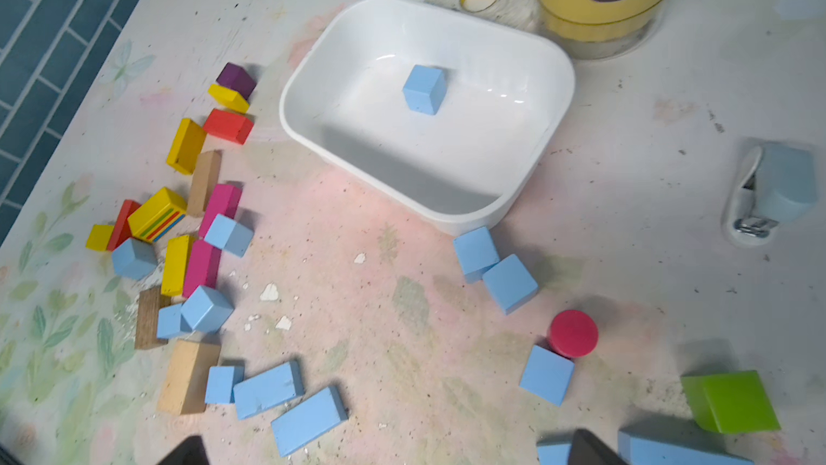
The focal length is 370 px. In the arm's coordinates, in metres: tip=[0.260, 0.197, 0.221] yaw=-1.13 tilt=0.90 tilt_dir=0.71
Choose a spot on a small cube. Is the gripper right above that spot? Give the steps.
Small cube: at (512, 287)
Spot straight below the gripper: (468, 419)
Offset right in the picture ≈ 0.043 m
Offset up in the picture ≈ 0.086 m
Picture right, in the arm's axes = (cos(yaw), sin(yaw)) = (cos(-1.13), sin(-1.13)) = (0.427, -0.904)
Picture up, in the arm's axes = (-sin(yaw), cos(yaw)) = (0.904, 0.427)
Move = offset right × picture right + offset up × picture up = 0.043 × (0.427, -0.904) + 0.086 × (0.904, 0.427) = (0.096, -0.002) m
Goal = tip + move = (0.260, 0.197) + (0.096, -0.002) = (0.356, 0.195) m
Distance to move = √(0.096² + (-0.002)²) = 0.096 m
Lined up (within 0.02 m)? 0.096 ≥ 0.02, so no
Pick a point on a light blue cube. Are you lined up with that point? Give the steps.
Light blue cube: at (425, 84)
Spot straight below the gripper: (468, 419)
Offset right in the picture ≈ -0.012 m
Offset up in the picture ≈ 0.277 m
Picture right, in the arm's axes = (cos(yaw), sin(yaw)) = (cos(-1.13), sin(-1.13)) = (0.427, -0.904)
Picture up, in the arm's axes = (-sin(yaw), cos(yaw)) = (0.904, 0.427)
Move = offset right × picture right + offset up × picture up = -0.012 × (0.427, -0.904) + 0.277 × (0.904, 0.427) = (0.245, 0.129) m
Goal = tip + move = (0.260, 0.197) + (0.245, 0.129) = (0.505, 0.326) m
Distance to move = √(0.245² + 0.129²) = 0.277 m
Lined up (within 0.02 m)? 0.277 ≥ 0.02, so no
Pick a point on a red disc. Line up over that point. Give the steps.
Red disc: at (574, 329)
Spot straight below the gripper: (468, 419)
Offset right in the picture ≈ 0.079 m
Offset up in the picture ≈ 0.055 m
Picture right, in the arm's axes = (cos(yaw), sin(yaw)) = (cos(-1.13), sin(-1.13)) = (0.427, -0.904)
Picture up, in the arm's axes = (-sin(yaw), cos(yaw)) = (0.904, 0.427)
Move = offset right × picture right + offset up × picture up = 0.079 × (0.427, -0.904) + 0.055 × (0.904, 0.427) = (0.083, -0.048) m
Goal = tip + move = (0.260, 0.197) + (0.083, -0.048) = (0.343, 0.149) m
Distance to move = √(0.083² + (-0.048)²) = 0.096 m
Lined up before the move (within 0.02 m)? 0.096 ≥ 0.02, so no
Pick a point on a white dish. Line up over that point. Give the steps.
White dish: at (455, 163)
Spot straight below the gripper: (468, 419)
Offset right in the picture ≈ 0.006 m (as if seen from straight overhead; perspective puts the point's pixel left of the landing spot)
Offset up in the picture ≈ 0.209 m
Picture right, in the arm's axes = (cos(yaw), sin(yaw)) = (cos(-1.13), sin(-1.13)) = (0.427, -0.904)
Picture up, in the arm's axes = (-sin(yaw), cos(yaw)) = (0.904, 0.427)
Move = offset right × picture right + offset up × picture up = 0.006 × (0.427, -0.904) + 0.209 × (0.904, 0.427) = (0.191, 0.084) m
Goal = tip + move = (0.260, 0.197) + (0.191, 0.084) = (0.451, 0.281) m
Distance to move = √(0.191² + 0.084²) = 0.209 m
Lined up before the move (within 0.02 m)? 0.209 ≥ 0.02, so no
